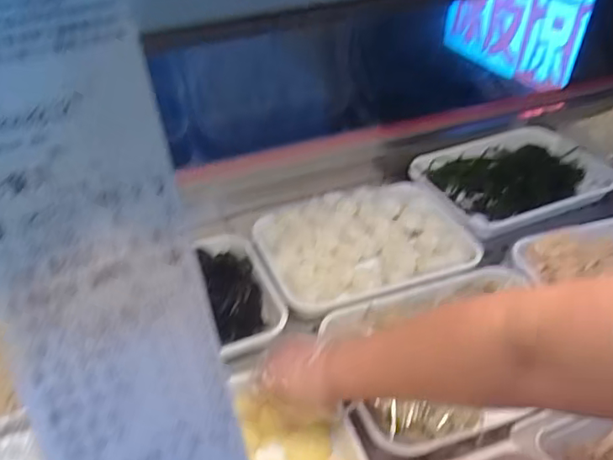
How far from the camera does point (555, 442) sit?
22.59 inches

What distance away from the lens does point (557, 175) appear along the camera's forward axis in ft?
3.188

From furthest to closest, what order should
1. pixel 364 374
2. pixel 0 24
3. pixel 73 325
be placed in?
pixel 364 374 → pixel 73 325 → pixel 0 24

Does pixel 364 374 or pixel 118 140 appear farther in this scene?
pixel 364 374

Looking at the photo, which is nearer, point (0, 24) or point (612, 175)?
point (0, 24)

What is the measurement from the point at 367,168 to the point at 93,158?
0.854 metres

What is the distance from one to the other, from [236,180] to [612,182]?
591 mm

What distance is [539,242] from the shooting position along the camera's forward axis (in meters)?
0.813

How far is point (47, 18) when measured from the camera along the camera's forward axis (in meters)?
0.134

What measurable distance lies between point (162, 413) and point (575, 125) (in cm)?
108.9

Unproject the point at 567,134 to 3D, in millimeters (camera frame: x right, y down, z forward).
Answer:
(462, -171, 1067)

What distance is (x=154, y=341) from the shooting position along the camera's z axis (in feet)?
0.536

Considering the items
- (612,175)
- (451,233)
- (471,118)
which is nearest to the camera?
(451,233)

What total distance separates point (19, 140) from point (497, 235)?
2.679 feet

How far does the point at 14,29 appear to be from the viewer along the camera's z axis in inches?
5.20

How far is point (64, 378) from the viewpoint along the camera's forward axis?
0.151 meters

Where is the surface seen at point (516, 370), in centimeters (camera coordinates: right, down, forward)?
(14.3, 9.6, 41.0)

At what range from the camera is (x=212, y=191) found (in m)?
0.891

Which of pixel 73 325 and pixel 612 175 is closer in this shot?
pixel 73 325

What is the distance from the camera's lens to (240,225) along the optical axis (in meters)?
0.916

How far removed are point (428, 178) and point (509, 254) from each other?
0.195 meters

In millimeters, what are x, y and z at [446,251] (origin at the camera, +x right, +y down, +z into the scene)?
(195, 30, 830)
